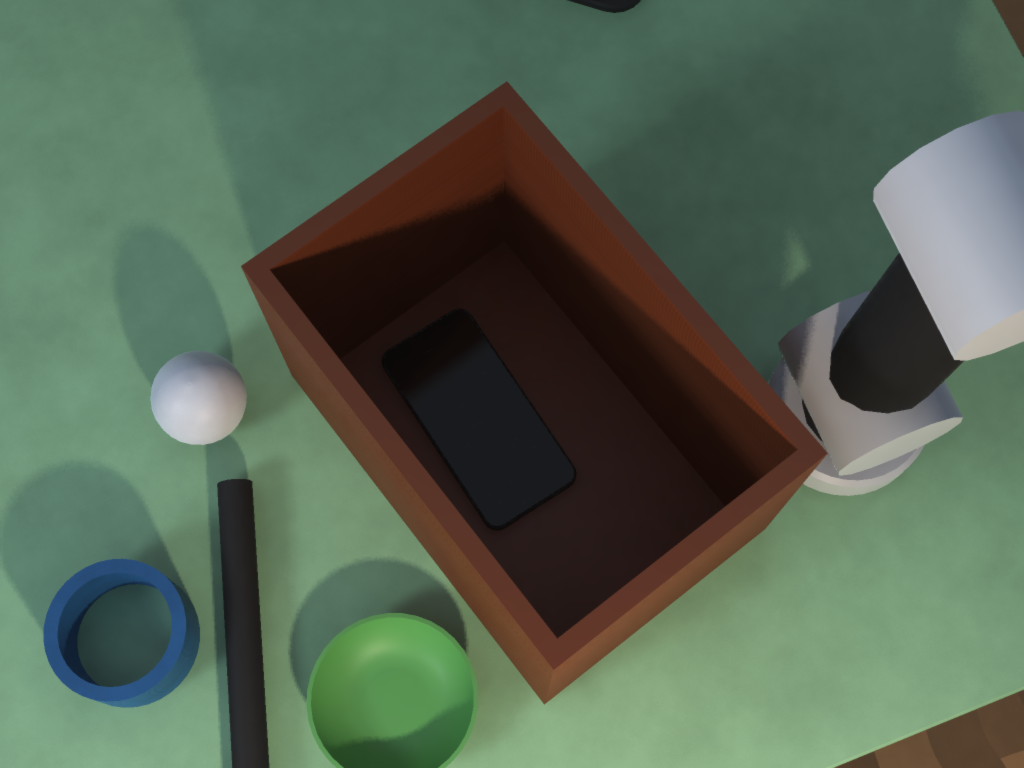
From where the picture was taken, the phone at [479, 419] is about forty-two inches away.
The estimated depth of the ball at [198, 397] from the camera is forty inches.
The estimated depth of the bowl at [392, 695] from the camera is forty-one inches.
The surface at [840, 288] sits forty-four inches from the camera.
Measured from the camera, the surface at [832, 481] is forty-one inches away.
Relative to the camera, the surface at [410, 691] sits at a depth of forty-one inches.
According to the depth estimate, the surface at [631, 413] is forty-three inches from the camera.
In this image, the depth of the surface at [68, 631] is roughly forty inches.
